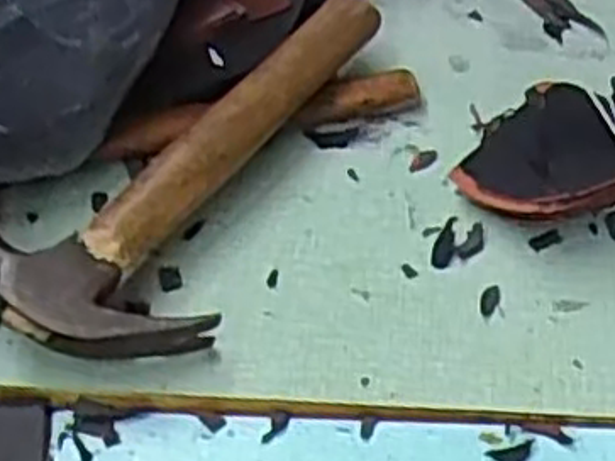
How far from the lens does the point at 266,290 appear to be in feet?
1.74

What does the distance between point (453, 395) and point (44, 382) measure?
0.608 ft

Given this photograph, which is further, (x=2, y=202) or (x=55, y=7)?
(x=2, y=202)

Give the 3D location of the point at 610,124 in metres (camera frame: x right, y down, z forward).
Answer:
(0.161, -0.056, 0.560)

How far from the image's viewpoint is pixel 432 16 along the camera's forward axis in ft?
2.12

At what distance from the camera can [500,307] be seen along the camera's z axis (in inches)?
20.65

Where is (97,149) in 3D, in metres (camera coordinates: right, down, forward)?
(-0.108, -0.042, 0.569)

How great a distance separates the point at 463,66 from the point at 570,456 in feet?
0.82

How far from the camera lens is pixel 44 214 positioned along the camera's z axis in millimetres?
560

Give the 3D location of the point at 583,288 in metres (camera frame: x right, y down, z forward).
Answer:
(0.140, 0.030, 0.535)

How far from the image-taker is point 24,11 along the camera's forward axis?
487 millimetres

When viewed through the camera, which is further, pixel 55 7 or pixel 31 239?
pixel 31 239

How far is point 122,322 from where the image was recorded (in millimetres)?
474

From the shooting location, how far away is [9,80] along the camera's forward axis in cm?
50.2

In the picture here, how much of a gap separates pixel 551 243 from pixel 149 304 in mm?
206

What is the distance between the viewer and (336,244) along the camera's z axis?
54.9 cm

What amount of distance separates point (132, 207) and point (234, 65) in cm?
11.4

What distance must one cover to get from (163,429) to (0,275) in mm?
99

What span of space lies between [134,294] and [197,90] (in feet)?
0.40

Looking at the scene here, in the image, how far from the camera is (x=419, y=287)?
533 mm
